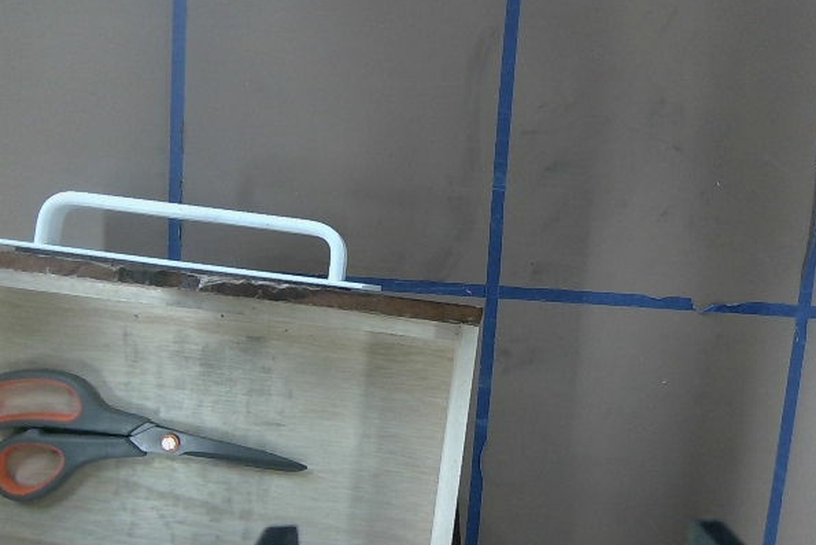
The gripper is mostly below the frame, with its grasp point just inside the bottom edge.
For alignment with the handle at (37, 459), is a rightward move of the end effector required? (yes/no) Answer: No
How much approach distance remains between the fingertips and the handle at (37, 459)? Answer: About 0.209m
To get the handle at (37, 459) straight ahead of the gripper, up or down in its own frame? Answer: Down
